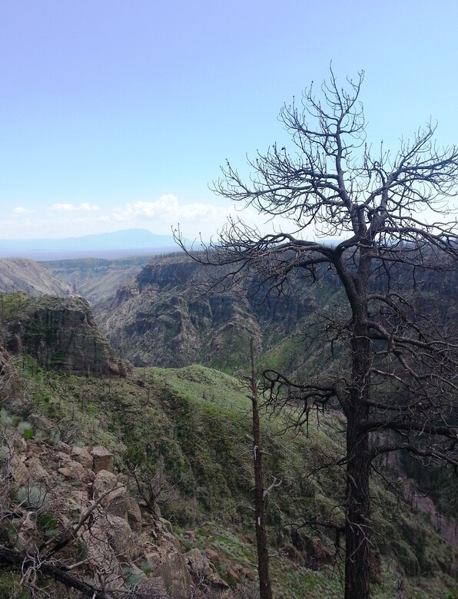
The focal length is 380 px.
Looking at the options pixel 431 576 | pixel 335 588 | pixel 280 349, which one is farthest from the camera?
pixel 280 349

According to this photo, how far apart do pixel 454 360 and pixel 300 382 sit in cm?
177

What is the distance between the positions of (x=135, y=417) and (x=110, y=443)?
17.5ft

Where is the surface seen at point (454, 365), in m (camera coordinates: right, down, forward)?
(2.11, 0.62, 3.56)

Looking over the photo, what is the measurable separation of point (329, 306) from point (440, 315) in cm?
7042

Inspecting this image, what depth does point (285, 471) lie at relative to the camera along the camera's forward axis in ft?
79.0

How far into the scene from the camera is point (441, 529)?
34.1 m

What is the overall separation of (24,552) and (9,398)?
21.9ft

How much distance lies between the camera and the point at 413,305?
4.35 metres

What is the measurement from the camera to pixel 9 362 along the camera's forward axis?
9805 millimetres

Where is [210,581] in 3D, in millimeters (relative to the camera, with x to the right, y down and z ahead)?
(-459, 6883, 9266)

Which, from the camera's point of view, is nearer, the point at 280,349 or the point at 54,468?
the point at 54,468

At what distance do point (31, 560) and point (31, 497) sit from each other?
1.40m

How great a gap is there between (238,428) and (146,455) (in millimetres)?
7258

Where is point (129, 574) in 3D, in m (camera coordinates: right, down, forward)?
(-1.34, 3.69, 5.11)

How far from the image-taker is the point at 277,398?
14.3ft

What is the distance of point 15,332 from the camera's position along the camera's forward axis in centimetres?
2253

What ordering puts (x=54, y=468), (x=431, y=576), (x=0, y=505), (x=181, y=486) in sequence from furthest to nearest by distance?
1. (x=431, y=576)
2. (x=181, y=486)
3. (x=54, y=468)
4. (x=0, y=505)

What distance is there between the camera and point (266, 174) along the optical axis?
446 centimetres

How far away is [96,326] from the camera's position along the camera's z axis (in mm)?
27500

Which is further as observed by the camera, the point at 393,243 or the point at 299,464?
the point at 299,464

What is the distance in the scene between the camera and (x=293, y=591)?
14.3 m

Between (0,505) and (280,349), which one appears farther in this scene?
(280,349)
